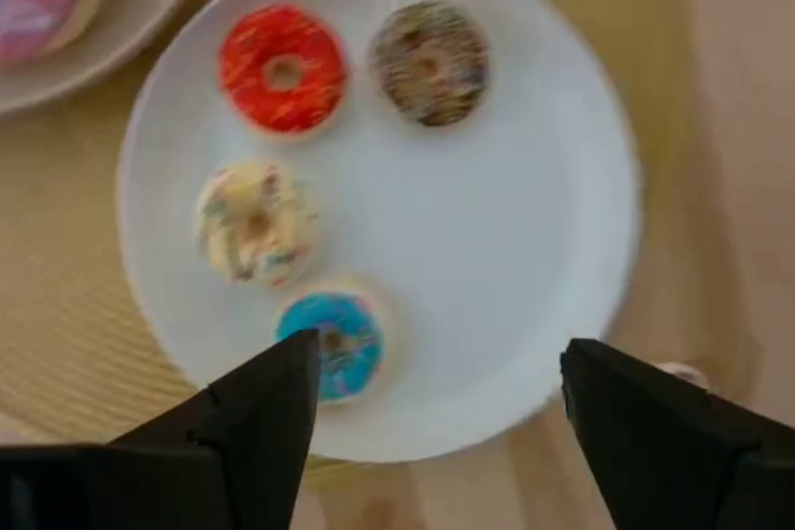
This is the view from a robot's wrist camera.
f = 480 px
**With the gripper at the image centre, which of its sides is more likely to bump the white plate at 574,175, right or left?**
Right

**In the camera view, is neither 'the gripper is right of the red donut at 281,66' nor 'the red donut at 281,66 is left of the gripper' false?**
Yes

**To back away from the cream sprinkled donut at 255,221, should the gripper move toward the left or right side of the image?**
Right

